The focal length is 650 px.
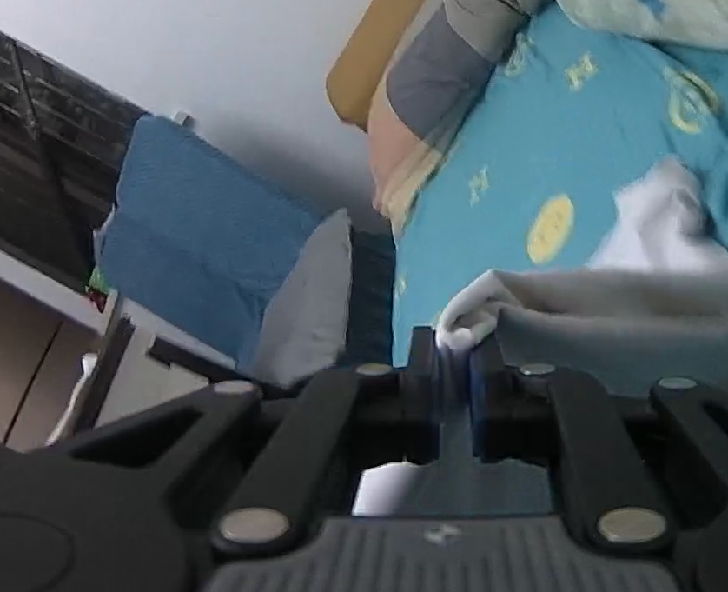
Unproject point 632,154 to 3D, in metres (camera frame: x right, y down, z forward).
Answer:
(0.228, -0.117, 0.505)

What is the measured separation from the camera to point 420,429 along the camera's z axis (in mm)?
98

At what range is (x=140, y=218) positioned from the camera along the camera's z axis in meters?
1.566

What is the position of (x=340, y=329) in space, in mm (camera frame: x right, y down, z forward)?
(-43, 61, 1184)

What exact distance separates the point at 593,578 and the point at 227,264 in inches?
62.29

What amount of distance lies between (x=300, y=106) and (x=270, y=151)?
0.158m

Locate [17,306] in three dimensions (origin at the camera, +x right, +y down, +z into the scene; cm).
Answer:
(-122.8, 8.3, 205.2)

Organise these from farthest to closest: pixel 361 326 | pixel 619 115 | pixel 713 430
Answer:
pixel 361 326
pixel 619 115
pixel 713 430

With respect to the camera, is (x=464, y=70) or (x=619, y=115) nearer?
(x=619, y=115)

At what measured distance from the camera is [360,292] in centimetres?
132.5

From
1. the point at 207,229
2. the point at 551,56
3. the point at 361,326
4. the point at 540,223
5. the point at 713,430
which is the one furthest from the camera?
the point at 207,229

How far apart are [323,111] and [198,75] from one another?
32.0cm

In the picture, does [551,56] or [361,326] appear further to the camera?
[361,326]

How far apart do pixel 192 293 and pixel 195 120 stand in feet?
1.611

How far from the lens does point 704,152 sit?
42.0 centimetres

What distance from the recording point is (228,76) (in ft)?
4.706

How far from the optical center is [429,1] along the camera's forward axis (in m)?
0.962

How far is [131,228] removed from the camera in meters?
1.654

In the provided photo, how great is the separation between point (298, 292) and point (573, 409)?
1.282m

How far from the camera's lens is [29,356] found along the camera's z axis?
1.966 metres

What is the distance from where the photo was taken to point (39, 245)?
2.052m

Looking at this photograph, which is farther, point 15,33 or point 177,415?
point 15,33

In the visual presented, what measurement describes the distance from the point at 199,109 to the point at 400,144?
2.436 ft
